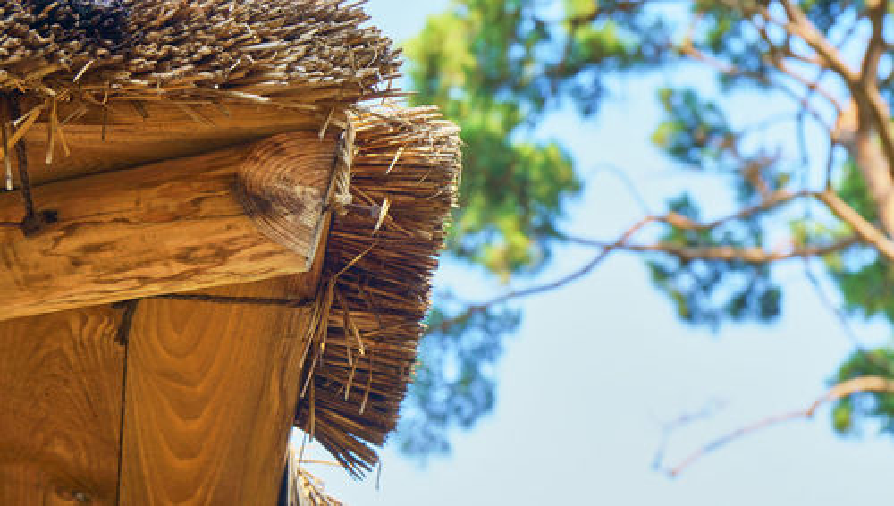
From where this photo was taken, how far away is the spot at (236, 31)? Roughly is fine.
1.6 metres.

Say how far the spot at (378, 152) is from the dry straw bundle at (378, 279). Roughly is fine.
0.2 metres.

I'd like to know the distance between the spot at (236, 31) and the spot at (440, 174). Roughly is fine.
0.4 metres.

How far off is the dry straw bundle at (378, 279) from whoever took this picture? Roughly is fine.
1.9 metres.

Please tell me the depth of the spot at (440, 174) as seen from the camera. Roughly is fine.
1.8 metres.

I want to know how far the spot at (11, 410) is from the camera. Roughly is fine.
1.9 metres.

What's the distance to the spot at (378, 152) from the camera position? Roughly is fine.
1.8 metres.

